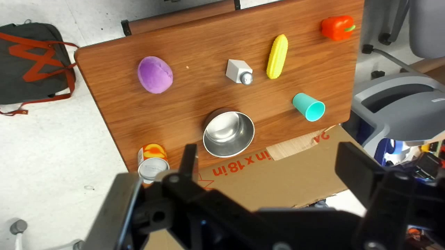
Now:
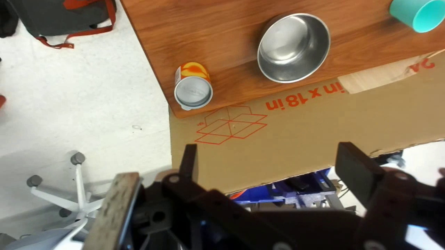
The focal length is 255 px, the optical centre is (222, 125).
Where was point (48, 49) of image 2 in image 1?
[0, 116]
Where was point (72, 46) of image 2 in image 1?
[26, 112]
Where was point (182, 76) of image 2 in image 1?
[144, 157]
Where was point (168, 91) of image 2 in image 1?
[131, 167]
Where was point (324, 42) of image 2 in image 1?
[250, 127]
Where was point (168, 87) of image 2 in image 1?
[131, 163]
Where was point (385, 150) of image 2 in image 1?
[300, 205]
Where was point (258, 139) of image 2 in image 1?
hidden
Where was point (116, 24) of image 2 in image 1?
[74, 92]
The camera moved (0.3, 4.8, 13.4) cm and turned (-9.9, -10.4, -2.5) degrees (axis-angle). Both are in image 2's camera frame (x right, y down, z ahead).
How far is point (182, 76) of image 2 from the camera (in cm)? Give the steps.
Match in image 1: (144, 157)
Lens distortion: small
With the camera's turn undone = (144, 157) rotated by (9.9, 10.4, 2.5) degrees = (193, 110)
Shift in y = 110 − 76 = 34 px
Pixels from centre = 110 − 125 = -15 px
Depth = (focal length × move down − pixels from centre × move ahead) ÷ shift = (255 × 4.8 − (-15) × 13.4) ÷ 34 = (1224 − (-201)) ÷ 34 = 1425 ÷ 34 = 41.9 cm
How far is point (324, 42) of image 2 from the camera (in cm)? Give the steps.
Match in image 1: (250, 127)
Lens distortion: small
With the camera's turn undone = (250, 127) rotated by (9.9, 10.4, 2.5) degrees = (300, 84)
Shift in y = 84 − 42 = 42 px
Pixels from centre = 84 − 125 = -41 px
Depth = (focal length × move down − pixels from centre × move ahead) ÷ shift = (255 × 4.8 − (-41) × 13.4) ÷ 42 = (1224 − (-549.4)) ÷ 42 = 1773.4 ÷ 42 = 42.2 cm
